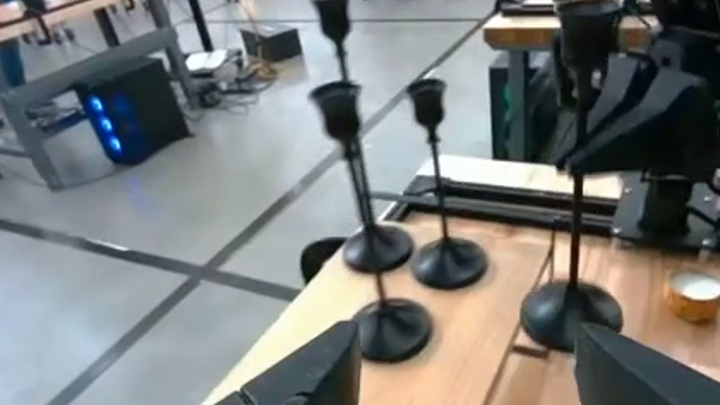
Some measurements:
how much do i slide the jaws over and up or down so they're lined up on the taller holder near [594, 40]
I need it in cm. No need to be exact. The offset is 8 cm right and 7 cm up.
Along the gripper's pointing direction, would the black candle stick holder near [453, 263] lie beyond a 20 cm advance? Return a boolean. True
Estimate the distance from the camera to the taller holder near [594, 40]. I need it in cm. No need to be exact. 28 cm from the camera.
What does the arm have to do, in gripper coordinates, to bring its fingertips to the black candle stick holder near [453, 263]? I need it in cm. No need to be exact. In the gripper's frame, the offset from the fingertips to the black candle stick holder near [453, 263] is 2 cm right, 12 cm down and 37 cm forward.
